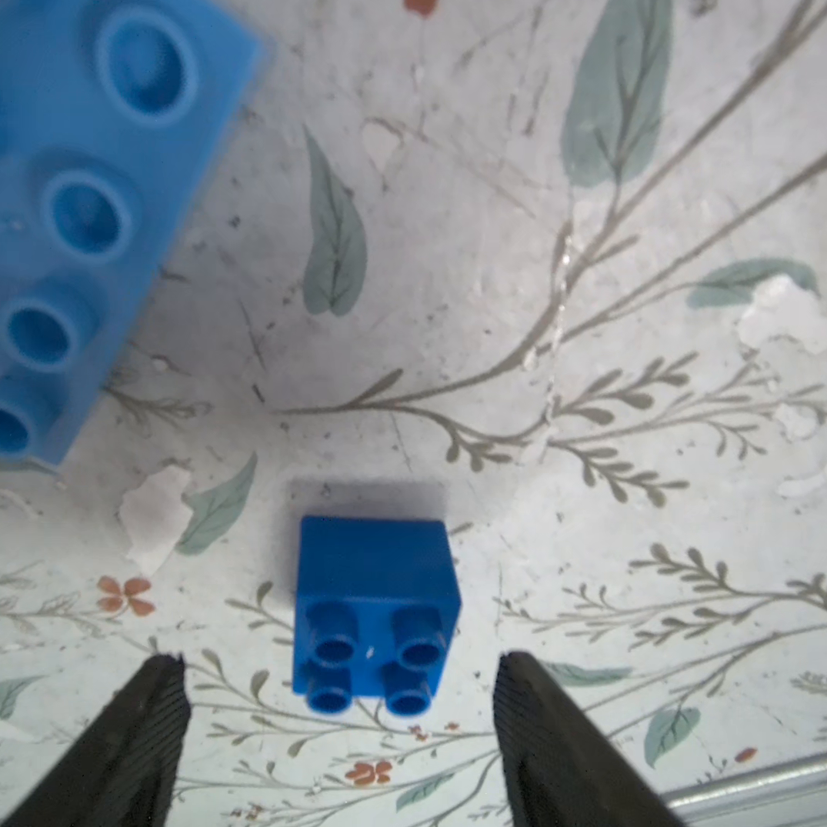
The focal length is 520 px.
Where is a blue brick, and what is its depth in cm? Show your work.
Pixel: (375, 574)
Opposite edges: (374, 698), (381, 520)
Span in pixels = sqrt((381 - 374)^2 + (698 - 520)^2) = 178 px
True span: about 3.5 cm
Depth = focal length * true span / span in pixels = 520 * 3.5 / 178 = 10.2 cm
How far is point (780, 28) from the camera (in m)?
0.07
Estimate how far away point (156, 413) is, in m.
0.09
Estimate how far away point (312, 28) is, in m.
0.07
